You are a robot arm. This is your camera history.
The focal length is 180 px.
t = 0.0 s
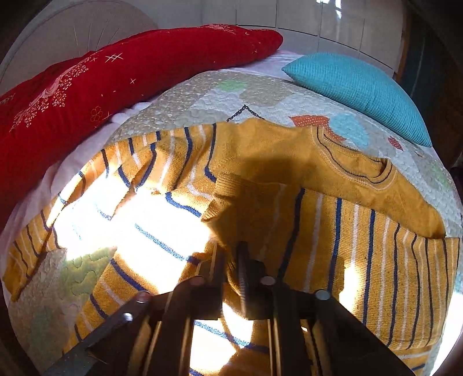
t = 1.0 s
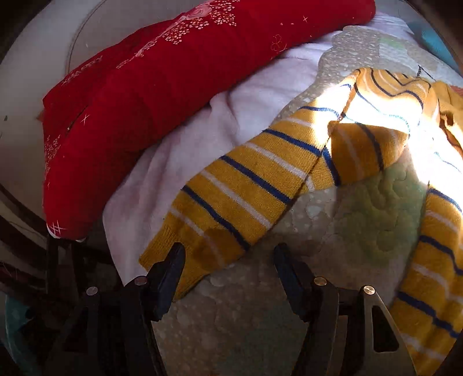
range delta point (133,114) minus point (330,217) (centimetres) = 8.0
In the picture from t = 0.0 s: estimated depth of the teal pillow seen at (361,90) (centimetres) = 25.4
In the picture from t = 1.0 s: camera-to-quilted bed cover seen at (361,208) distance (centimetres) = 10.0
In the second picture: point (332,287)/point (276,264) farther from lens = point (276,264)
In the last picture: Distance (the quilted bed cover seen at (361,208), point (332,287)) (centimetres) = 6.8
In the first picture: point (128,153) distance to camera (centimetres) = 18.8
